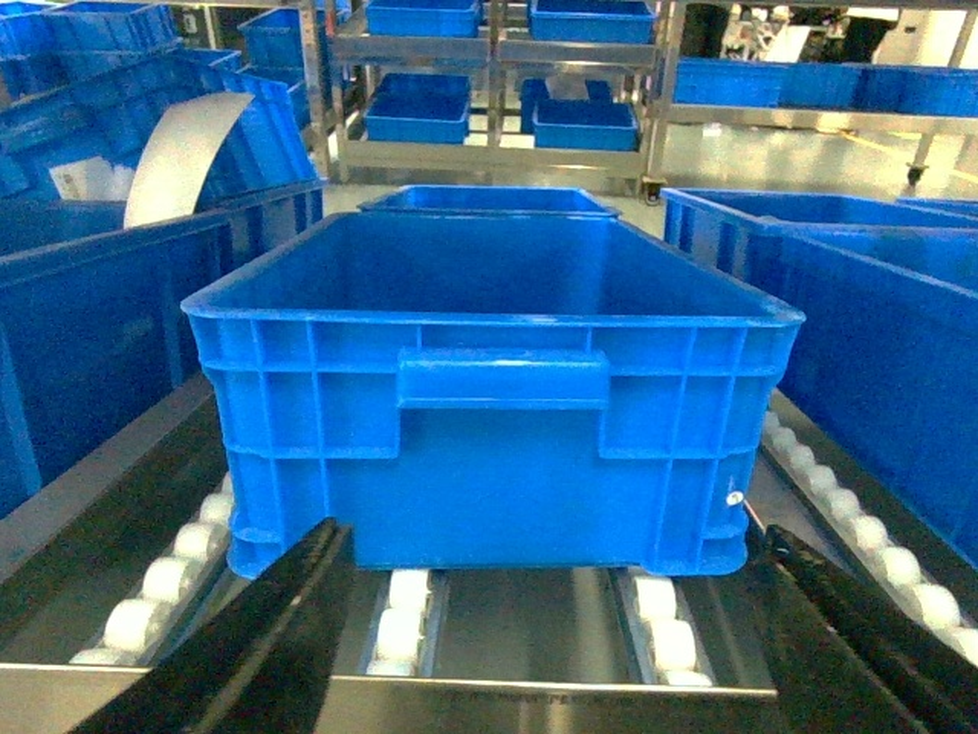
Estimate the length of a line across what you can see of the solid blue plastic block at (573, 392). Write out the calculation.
Actual size ≈ 29.0 cm
Edge pixels: (216, 394), (769, 392)
Apparent size = √((769 − 216)² + (394 − 392)²) = 553 px
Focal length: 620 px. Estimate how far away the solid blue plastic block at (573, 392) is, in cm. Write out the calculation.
Depth = focal length × actual size / apparent size = 620 × 29.0 / 553 = 32.5 cm
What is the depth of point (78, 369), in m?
0.45
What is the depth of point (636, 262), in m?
0.59
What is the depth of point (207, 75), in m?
0.75
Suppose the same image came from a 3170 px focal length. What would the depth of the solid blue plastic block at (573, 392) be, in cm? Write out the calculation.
Depth = focal length × actual size / apparent size = 3170 × 29.0 / 553 = 166.2 cm
